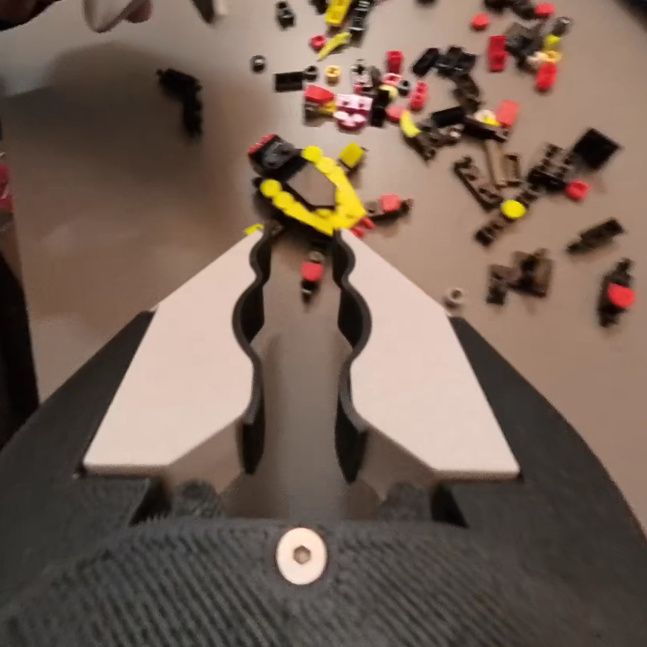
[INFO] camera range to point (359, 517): 163 mm
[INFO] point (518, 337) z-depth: 175 mm
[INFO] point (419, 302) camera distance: 98 mm
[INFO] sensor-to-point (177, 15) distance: 221 mm
